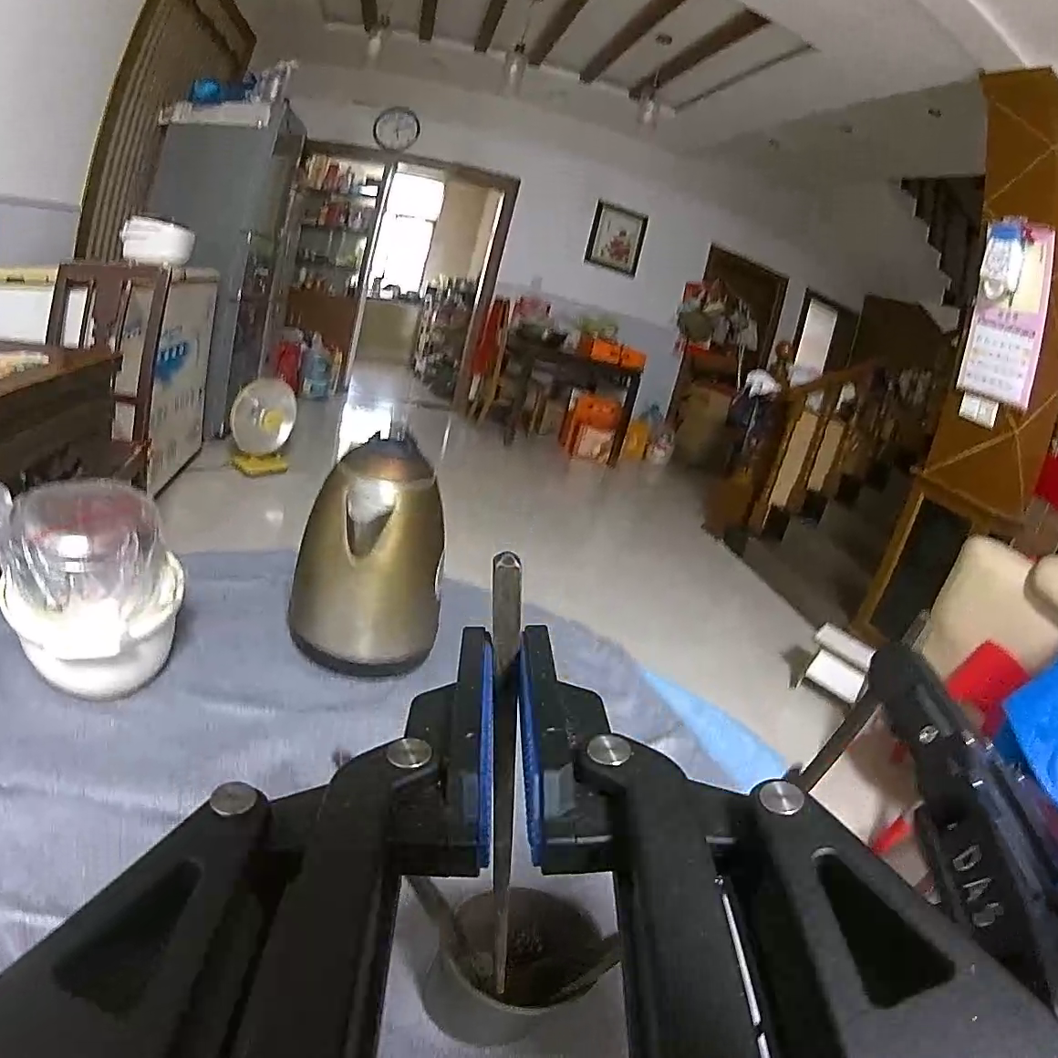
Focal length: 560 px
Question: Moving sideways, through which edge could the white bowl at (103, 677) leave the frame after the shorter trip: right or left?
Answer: Left.

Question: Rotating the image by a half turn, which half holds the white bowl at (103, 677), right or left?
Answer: Right.

